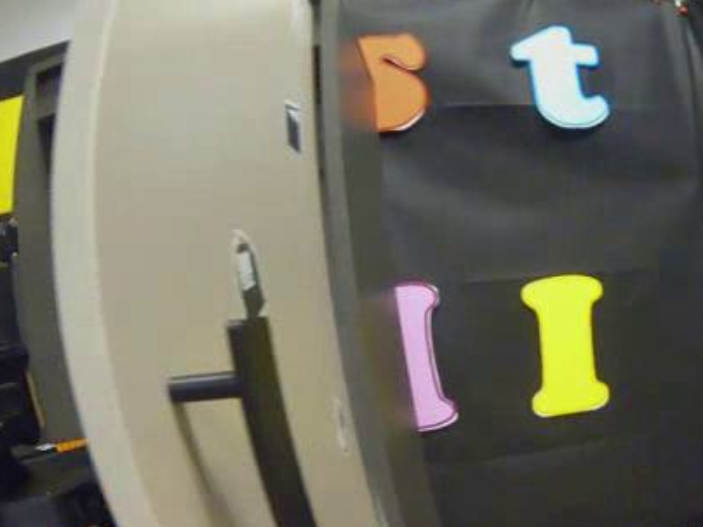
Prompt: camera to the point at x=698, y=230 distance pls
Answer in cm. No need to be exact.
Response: 27 centimeters

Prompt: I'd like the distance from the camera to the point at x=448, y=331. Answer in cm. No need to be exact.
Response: 28 centimeters

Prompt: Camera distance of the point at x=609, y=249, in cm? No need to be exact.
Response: 27 centimeters

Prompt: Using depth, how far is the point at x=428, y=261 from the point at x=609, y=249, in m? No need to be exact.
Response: 0.10 meters

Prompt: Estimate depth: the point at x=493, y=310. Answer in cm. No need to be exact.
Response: 28 centimeters

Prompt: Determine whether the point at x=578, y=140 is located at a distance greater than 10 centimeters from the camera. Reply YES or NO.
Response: YES

